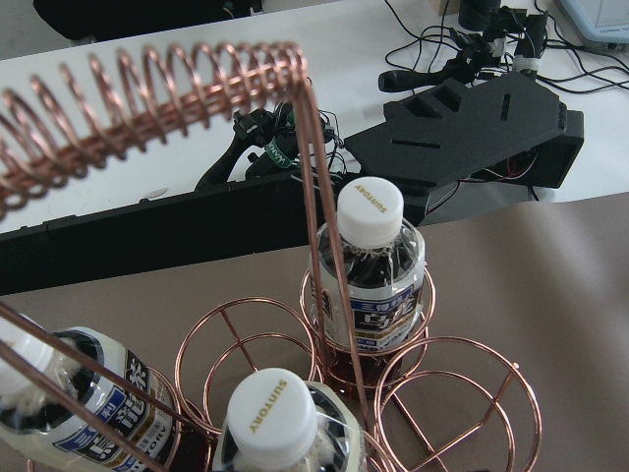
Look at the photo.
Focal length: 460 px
- measured depth of the point at (510, 135): 19.0 in
- closer one (the point at (270, 91), the point at (324, 72)): The point at (270, 91)
- the point at (78, 42) distance from the point at (510, 135): 47.0 in
- the point at (371, 109) z distance from camera: 29.1 in
- further back: the point at (192, 108) or the point at (78, 42): The point at (78, 42)
